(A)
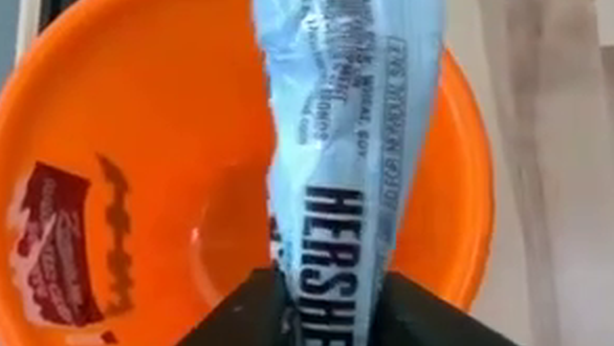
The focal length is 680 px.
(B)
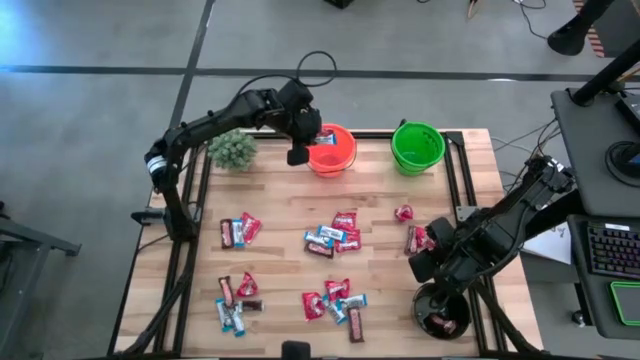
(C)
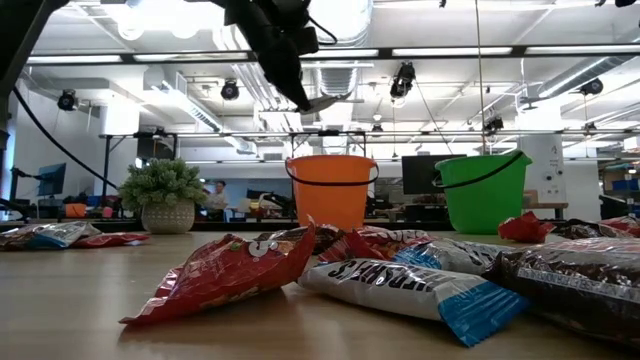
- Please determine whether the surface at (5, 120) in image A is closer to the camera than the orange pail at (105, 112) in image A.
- yes
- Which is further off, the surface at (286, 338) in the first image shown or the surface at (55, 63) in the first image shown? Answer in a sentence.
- Of the pair the surface at (286, 338) in the first image shown and the surface at (55, 63) in the first image shown, the one farther out is the surface at (55, 63) in the first image shown.
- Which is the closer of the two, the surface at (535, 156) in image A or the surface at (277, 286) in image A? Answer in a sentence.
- The nearer to the camera, of the surface at (535, 156) in image A and the surface at (277, 286) in image A, is the surface at (277, 286) in image A.
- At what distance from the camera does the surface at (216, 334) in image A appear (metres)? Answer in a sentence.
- Measured from the camera, the surface at (216, 334) in image A is 0.080 m away.
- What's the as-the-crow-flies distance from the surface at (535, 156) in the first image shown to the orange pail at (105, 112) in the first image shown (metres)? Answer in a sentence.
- The distance separating the surface at (535, 156) in the first image shown and the orange pail at (105, 112) in the first image shown is roughly 0.206 m.
